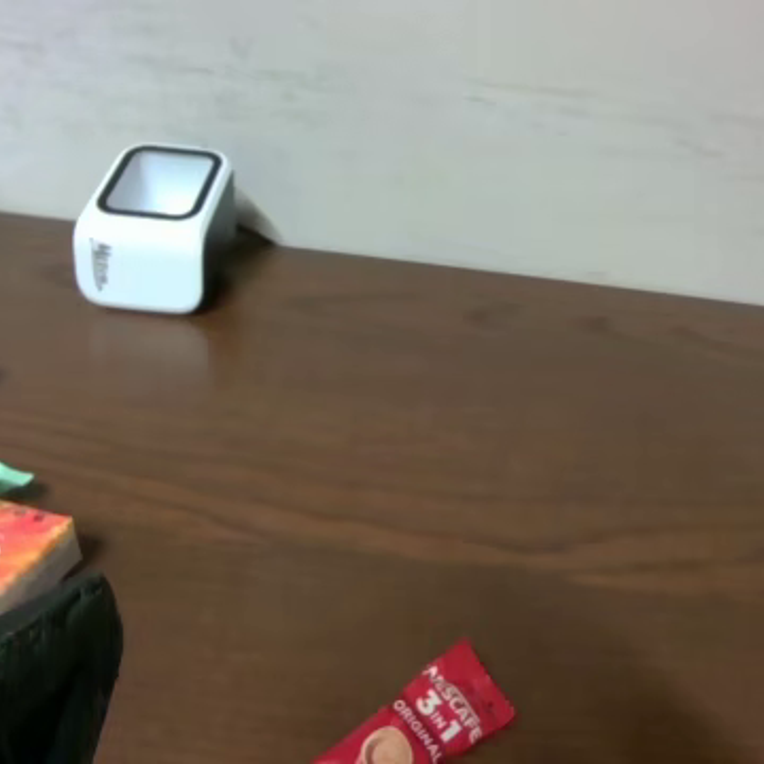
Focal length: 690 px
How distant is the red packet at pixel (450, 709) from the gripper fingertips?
17.9 centimeters.
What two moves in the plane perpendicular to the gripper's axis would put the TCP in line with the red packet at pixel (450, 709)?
Left 0.2 centimeters; down 14.4 centimeters.
